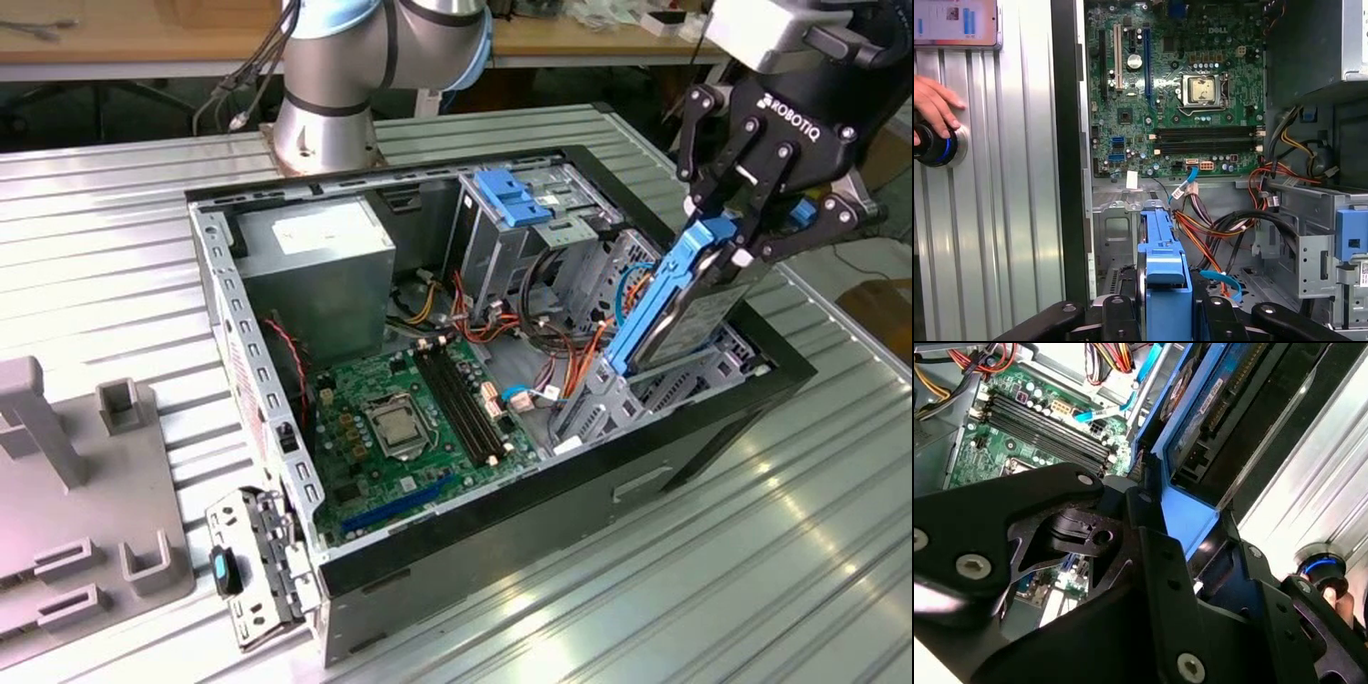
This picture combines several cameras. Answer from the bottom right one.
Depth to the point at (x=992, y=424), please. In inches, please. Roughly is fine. 15 inches, roughly.
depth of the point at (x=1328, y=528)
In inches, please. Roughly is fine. Close to 18 inches.
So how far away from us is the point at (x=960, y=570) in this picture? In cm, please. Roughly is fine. Looks like 6 centimetres.
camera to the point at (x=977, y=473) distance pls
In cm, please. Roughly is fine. It's roughly 42 centimetres from the lens.
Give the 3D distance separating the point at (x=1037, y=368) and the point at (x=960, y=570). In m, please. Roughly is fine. Close to 0.35 metres.
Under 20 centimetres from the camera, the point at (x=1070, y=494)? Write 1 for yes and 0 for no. 1
